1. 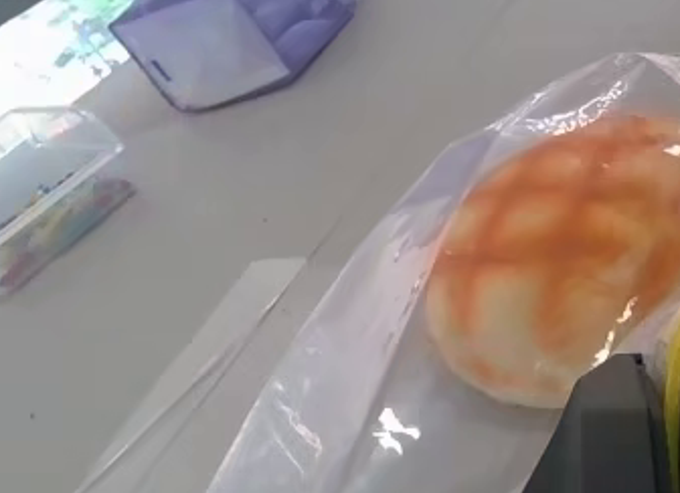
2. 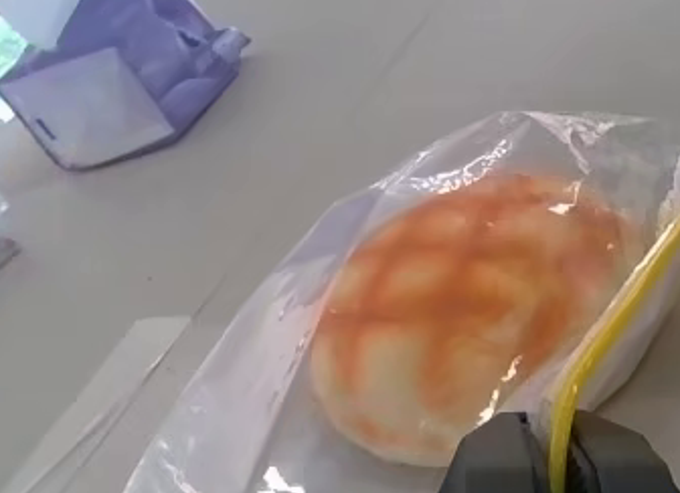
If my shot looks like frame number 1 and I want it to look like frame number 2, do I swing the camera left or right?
right
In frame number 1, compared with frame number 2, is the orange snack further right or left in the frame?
right
